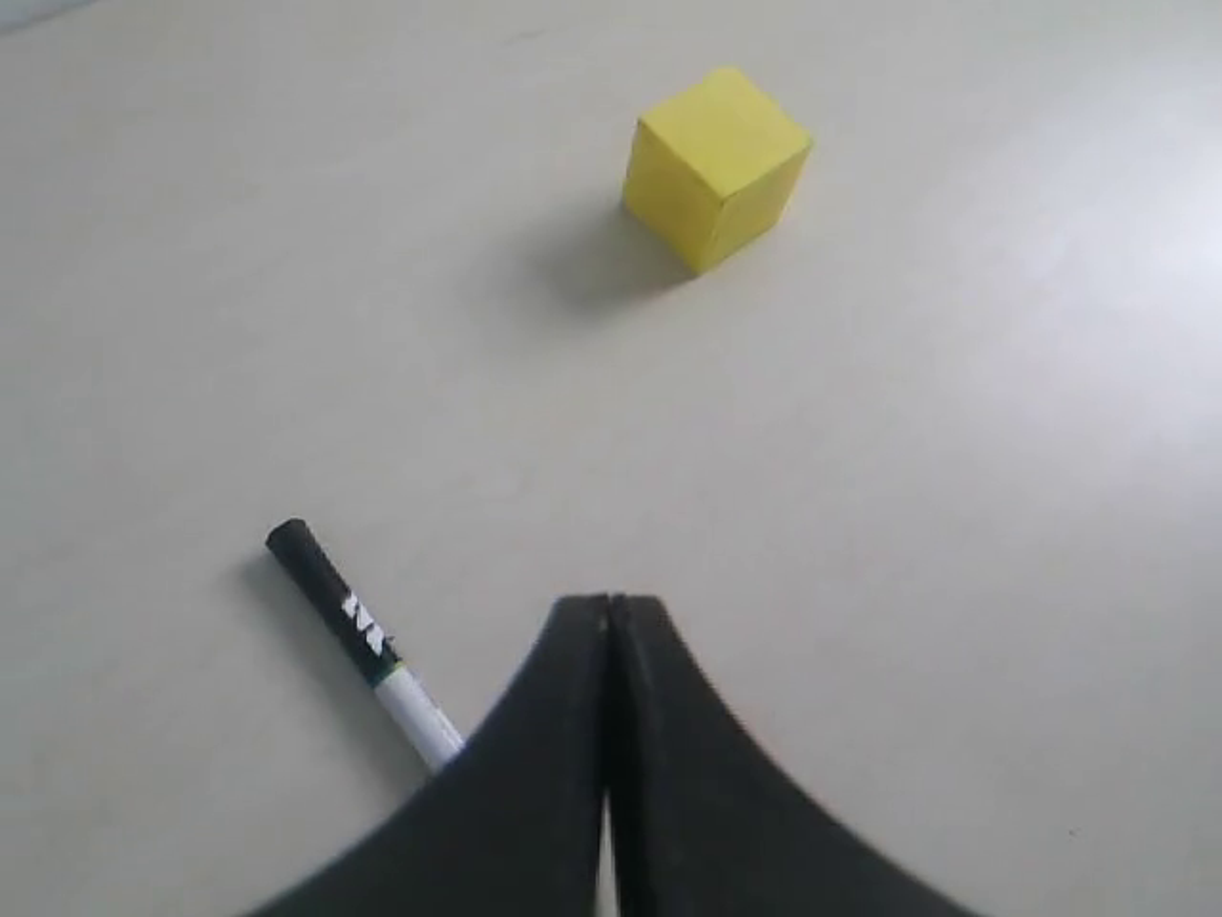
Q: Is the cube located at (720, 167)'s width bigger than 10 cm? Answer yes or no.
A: no
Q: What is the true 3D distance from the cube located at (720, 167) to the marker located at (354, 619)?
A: approximately 25.8 cm
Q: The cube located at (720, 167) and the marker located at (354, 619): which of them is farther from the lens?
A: the cube
